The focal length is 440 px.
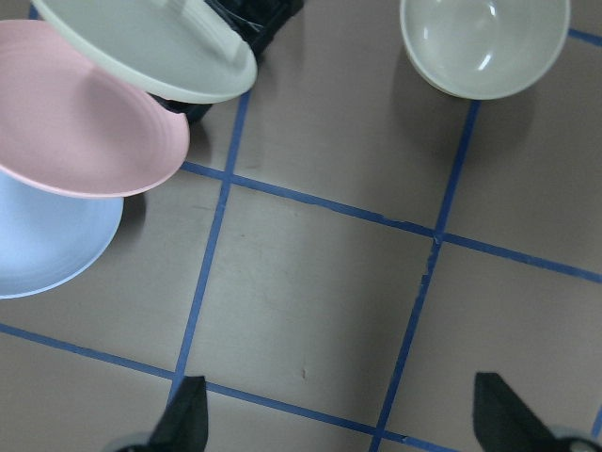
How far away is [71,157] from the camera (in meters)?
0.382

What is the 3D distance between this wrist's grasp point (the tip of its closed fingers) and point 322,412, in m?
0.382

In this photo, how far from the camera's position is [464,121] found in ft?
1.530

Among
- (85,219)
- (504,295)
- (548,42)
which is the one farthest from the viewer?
(504,295)

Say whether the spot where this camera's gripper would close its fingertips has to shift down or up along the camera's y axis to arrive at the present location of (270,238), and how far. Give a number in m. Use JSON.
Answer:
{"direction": "up", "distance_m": 0.045}

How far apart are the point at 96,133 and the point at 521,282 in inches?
18.45

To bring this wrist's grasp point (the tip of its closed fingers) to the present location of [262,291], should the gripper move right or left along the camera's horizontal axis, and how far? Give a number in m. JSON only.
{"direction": "left", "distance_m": 0.058}

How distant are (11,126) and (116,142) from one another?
8.4 cm

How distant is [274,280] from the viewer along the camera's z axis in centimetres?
49.1

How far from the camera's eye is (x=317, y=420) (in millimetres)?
509

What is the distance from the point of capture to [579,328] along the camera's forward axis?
19.31 inches

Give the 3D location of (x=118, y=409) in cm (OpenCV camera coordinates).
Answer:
(-21.7, 21.3, 51.3)

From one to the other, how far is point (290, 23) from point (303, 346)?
35.3 cm

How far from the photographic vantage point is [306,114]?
0.469 meters

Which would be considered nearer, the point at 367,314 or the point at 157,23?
the point at 157,23

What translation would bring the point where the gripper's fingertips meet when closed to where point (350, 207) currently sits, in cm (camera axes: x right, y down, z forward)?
(3.9, -8.0, 31.9)

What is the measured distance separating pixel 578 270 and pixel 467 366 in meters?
0.162

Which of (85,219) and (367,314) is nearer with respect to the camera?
(85,219)

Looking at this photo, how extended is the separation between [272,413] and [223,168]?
289 millimetres

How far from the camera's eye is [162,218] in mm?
486

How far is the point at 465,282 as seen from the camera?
1.595 ft

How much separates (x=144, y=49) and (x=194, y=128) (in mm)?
121

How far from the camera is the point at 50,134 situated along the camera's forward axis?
0.384m

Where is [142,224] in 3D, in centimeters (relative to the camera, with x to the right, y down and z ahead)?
(-18.0, -0.4, 48.7)

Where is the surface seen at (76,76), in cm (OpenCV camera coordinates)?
(-22.0, -14.6, 42.2)

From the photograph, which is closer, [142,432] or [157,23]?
[157,23]

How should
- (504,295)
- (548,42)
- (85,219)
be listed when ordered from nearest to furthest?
(548,42)
(85,219)
(504,295)
